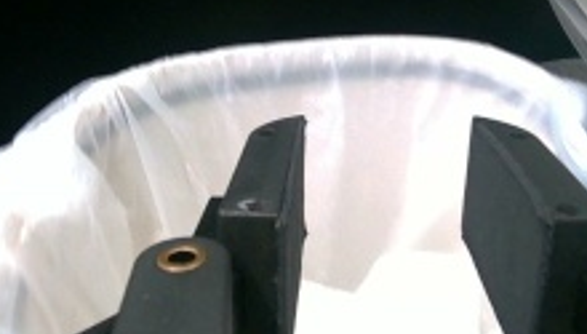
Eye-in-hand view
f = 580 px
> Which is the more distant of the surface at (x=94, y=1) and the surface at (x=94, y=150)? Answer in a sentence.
Depth comparison of the surface at (x=94, y=1) and the surface at (x=94, y=150): the farther is the surface at (x=94, y=1).
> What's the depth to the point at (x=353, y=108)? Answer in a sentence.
The range from the camera to the point at (x=353, y=108) is 26.9 centimetres.
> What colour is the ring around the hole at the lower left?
The ring is a brassy gold colour.
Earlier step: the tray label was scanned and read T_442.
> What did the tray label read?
The tray label read T_442.
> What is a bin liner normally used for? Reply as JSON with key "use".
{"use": "lining a bin to hold rubbish and keep the bin clean"}
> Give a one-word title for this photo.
Gripper
